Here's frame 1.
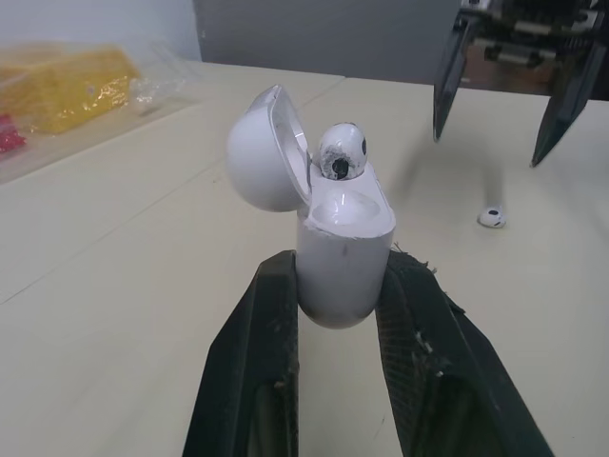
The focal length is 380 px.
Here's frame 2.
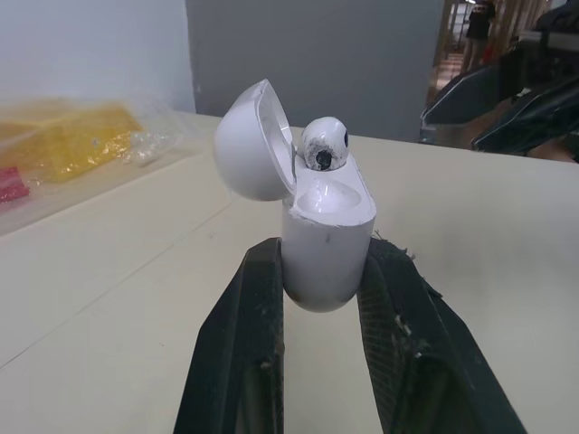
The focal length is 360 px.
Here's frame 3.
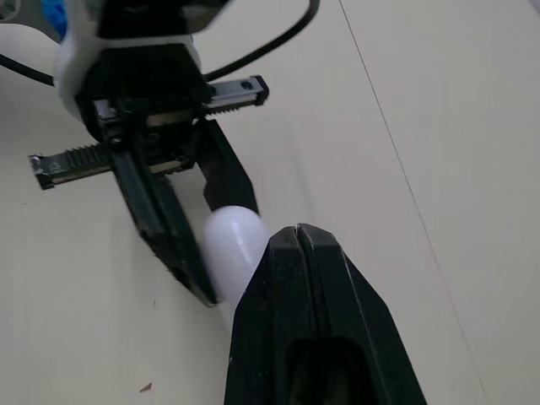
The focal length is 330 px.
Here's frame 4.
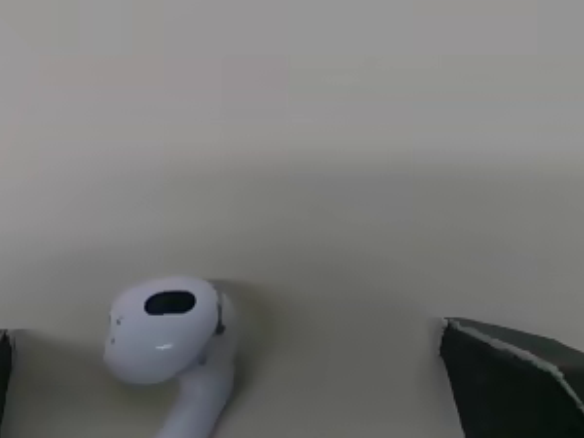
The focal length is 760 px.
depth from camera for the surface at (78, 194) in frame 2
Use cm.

about 42.2 cm

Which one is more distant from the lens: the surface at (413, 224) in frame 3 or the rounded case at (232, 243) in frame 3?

the surface at (413, 224) in frame 3

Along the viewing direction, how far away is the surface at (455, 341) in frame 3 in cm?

about 24.5 cm

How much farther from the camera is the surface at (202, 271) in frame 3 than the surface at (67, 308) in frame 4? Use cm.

2.1 cm

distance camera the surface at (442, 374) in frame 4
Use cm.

about 10.4 cm

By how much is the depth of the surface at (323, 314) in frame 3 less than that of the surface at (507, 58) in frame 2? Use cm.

13.7 cm

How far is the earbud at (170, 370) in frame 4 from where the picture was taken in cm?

about 9.2 cm

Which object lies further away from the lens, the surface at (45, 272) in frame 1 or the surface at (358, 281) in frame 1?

the surface at (45, 272) in frame 1

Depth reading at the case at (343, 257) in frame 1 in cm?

about 7.3 cm

